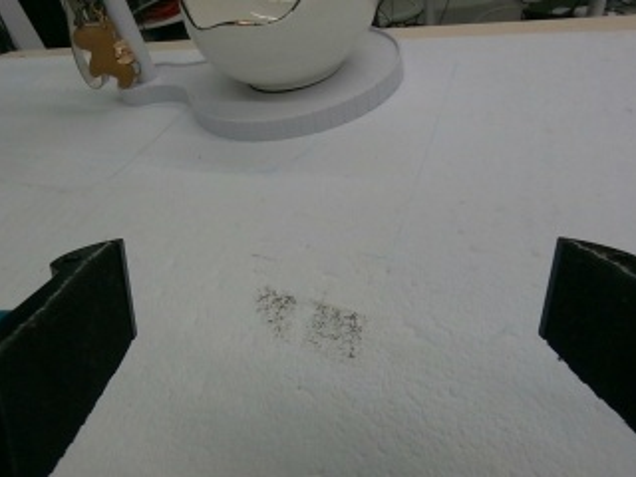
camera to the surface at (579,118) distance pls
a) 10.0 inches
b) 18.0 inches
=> a
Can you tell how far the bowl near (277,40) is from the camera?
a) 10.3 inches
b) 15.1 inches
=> a
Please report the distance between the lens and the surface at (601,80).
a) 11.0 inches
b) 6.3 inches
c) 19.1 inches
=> a
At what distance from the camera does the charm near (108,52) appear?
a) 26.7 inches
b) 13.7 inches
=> b
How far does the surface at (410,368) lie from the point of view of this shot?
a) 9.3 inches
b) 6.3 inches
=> b
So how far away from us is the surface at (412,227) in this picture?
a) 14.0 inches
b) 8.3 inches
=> b
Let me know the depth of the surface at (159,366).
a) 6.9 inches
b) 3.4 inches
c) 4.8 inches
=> a
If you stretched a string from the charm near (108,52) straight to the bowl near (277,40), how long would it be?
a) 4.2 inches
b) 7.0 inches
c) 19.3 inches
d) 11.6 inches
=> b
